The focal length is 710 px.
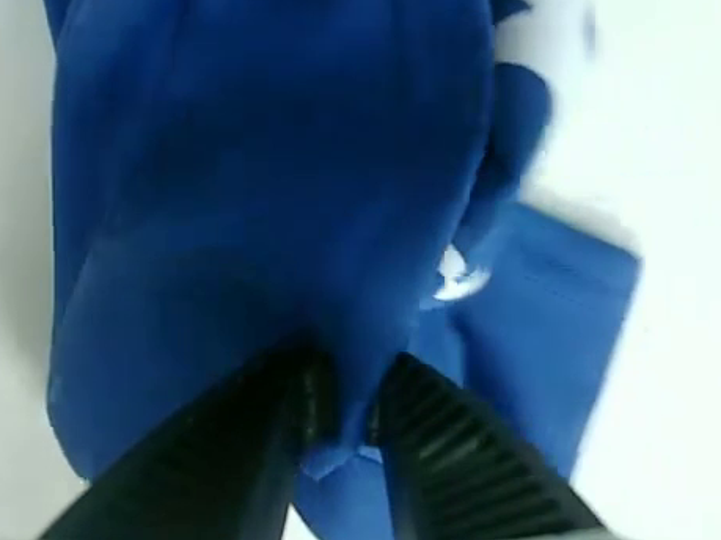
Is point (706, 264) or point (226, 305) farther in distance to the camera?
point (706, 264)

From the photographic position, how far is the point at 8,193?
193 mm

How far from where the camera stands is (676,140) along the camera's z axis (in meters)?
0.20

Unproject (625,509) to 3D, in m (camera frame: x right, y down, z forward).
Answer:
(0.086, 0.078, 0.230)

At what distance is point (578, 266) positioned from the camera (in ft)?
0.63

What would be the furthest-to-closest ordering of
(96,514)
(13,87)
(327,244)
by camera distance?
(13,87) → (327,244) → (96,514)

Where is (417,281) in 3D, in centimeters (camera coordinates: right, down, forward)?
(1.1, 0.2, 13.5)

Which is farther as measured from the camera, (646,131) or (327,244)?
(646,131)

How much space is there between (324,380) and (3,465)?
12.9cm

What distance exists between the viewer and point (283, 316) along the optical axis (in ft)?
0.47

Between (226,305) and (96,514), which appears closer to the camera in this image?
(96,514)

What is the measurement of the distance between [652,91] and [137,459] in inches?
6.53

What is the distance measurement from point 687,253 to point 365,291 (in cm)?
12.0

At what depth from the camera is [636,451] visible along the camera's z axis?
22.5cm

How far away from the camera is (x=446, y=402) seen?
11.8cm

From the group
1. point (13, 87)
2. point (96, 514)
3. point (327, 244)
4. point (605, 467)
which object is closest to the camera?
point (96, 514)

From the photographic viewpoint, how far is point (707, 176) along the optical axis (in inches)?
8.00

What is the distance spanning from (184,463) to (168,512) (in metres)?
0.01

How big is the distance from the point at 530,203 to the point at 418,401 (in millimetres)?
99

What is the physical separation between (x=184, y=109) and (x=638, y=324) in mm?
147

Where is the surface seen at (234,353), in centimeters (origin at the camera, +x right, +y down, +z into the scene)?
(-2.5, 1.7, 14.5)

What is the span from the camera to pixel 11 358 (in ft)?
0.67

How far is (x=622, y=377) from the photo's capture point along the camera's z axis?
0.715ft
